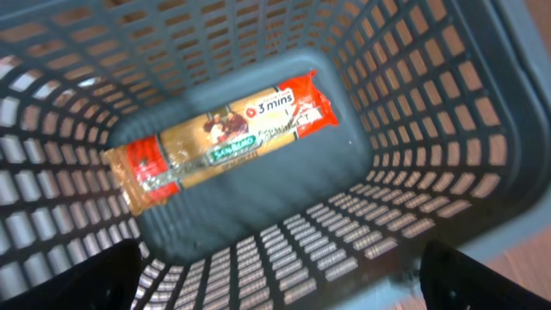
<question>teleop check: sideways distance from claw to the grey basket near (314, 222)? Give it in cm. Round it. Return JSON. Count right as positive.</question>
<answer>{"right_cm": 5}</answer>
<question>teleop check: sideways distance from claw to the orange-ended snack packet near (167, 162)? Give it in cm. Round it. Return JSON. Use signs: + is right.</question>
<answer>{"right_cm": -15}</answer>
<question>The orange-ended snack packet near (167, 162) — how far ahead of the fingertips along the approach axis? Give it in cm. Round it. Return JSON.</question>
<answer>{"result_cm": 27}</answer>
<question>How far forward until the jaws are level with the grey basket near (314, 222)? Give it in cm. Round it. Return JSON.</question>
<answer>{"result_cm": 21}</answer>
